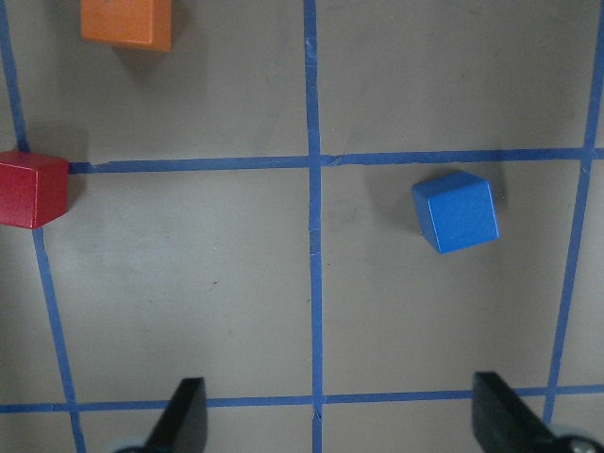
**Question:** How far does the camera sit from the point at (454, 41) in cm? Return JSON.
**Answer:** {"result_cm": 35.1}

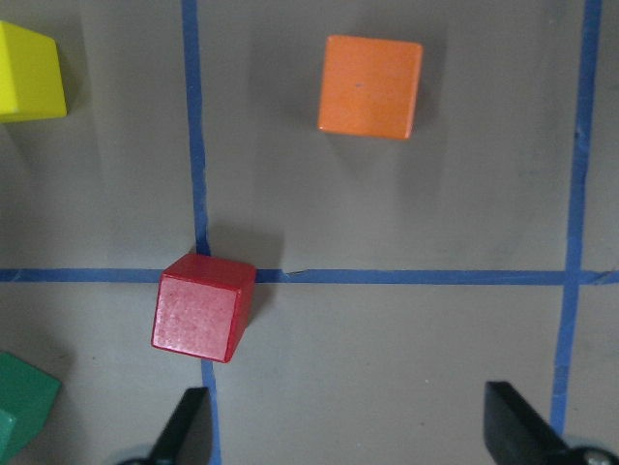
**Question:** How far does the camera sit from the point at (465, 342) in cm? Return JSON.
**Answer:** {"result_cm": 30.5}

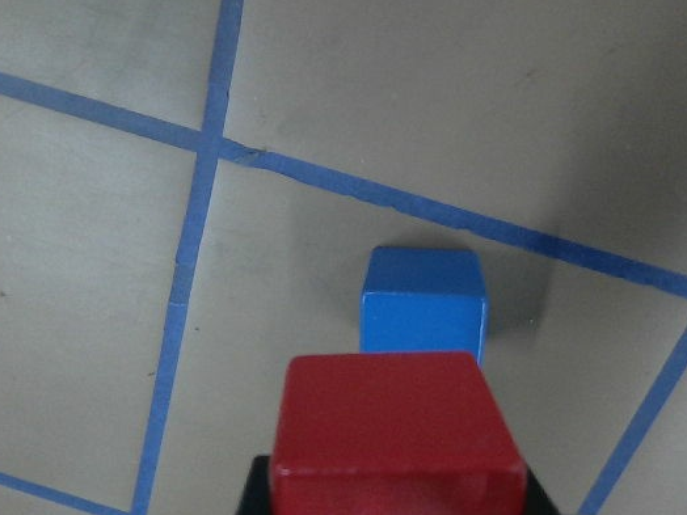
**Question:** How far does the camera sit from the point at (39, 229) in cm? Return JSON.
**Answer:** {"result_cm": 30.0}

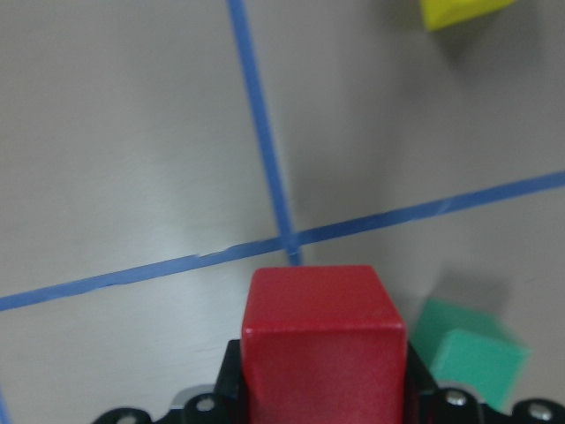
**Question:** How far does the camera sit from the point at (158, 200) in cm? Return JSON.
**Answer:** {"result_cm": 27.3}

